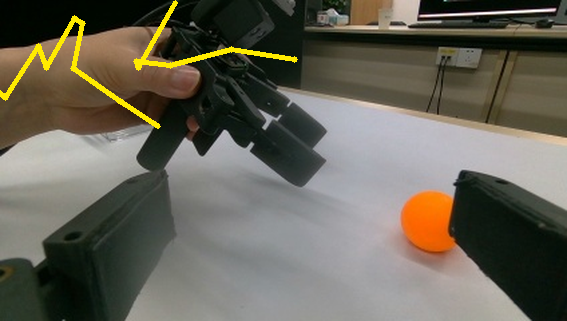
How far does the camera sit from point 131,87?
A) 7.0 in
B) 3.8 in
A
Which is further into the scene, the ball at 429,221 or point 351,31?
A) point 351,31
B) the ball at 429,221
A
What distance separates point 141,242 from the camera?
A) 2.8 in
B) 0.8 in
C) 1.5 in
A
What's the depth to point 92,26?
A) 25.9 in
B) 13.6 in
A
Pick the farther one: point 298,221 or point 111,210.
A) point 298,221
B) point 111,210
A
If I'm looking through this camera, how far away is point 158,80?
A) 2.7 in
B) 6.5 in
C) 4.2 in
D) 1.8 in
B
